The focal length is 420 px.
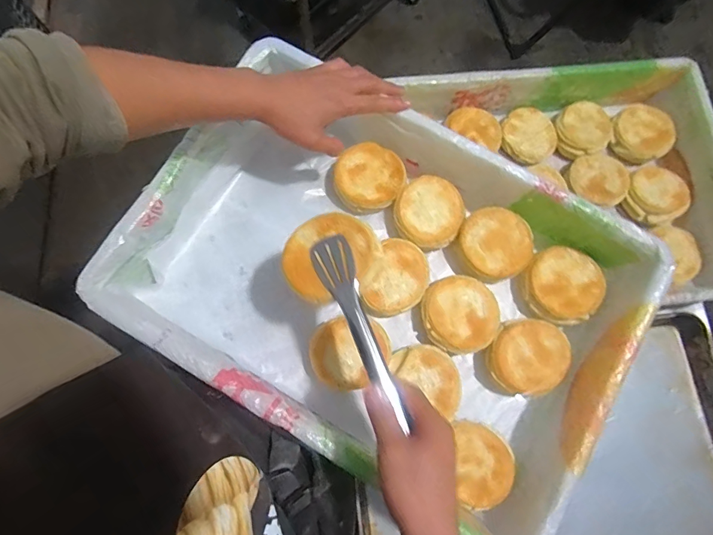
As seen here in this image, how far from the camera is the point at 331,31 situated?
177.3cm

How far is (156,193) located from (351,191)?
9.98 inches

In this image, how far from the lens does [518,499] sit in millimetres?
500

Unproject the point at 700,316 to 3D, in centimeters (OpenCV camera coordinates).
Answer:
(57.2, 8.2, 70.0)

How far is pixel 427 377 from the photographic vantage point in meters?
0.55

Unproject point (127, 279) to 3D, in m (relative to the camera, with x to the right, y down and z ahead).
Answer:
(-0.300, 0.015, 0.551)

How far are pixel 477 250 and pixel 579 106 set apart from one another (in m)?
0.42

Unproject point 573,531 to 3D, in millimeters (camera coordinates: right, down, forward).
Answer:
(347, 422, 671)

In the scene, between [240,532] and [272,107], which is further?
[272,107]

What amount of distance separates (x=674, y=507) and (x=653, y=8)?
67.36 inches

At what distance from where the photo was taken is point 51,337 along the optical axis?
25.2 cm

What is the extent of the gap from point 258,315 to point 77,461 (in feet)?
1.24

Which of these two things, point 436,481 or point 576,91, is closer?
point 436,481

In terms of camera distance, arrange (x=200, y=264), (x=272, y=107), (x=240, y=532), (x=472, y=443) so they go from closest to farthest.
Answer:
(x=240, y=532)
(x=272, y=107)
(x=472, y=443)
(x=200, y=264)

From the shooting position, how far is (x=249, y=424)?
46.7 centimetres

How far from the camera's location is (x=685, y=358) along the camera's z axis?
0.72 meters

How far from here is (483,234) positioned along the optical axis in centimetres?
57.2

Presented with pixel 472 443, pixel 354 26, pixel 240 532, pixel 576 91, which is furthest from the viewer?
pixel 354 26

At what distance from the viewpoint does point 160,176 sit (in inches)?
20.57

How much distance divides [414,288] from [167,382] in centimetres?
34.6

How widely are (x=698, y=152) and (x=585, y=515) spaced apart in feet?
2.07

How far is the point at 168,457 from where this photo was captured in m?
0.27

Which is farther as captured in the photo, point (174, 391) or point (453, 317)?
point (453, 317)
